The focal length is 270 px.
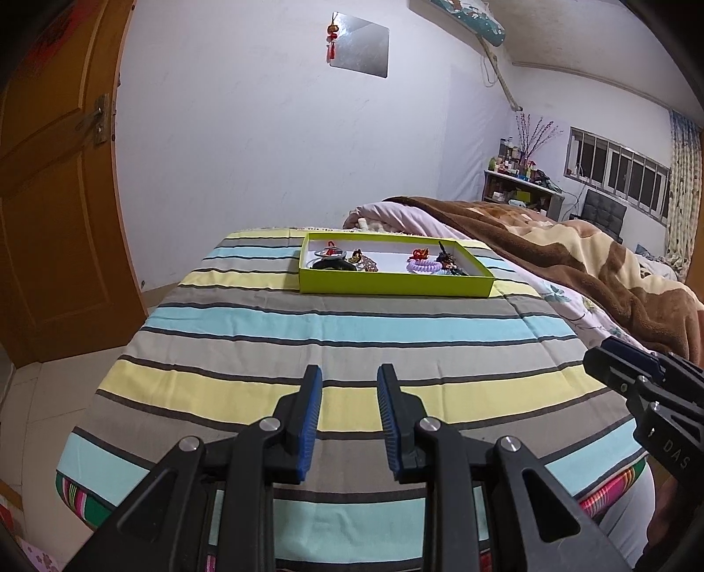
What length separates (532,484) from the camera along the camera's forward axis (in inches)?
1.97

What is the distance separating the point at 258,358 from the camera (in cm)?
24.2

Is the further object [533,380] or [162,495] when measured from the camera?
[533,380]

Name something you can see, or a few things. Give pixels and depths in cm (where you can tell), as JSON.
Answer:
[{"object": "black band", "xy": [329, 265]}, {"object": "striped cloth", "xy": [352, 325], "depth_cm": 29.5}, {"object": "green box", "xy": [396, 288], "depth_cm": 35.1}]

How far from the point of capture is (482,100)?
1.661 meters

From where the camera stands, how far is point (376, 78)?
118.2cm

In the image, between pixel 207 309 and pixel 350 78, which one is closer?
pixel 207 309

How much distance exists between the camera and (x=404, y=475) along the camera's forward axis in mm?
67

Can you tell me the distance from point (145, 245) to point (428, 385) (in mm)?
1363

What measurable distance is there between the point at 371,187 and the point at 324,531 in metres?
1.691

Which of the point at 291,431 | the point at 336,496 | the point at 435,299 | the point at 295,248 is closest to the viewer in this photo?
the point at 291,431

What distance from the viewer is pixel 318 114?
1.161m

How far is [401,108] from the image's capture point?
1371 millimetres

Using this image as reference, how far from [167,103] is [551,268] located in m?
1.613

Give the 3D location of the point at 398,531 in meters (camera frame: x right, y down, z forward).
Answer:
(0.030, 0.138, 0.118)

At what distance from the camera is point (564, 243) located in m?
0.661

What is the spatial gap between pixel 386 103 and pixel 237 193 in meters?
1.035

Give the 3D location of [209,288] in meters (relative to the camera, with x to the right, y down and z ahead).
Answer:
(-0.191, -0.019, 0.338)
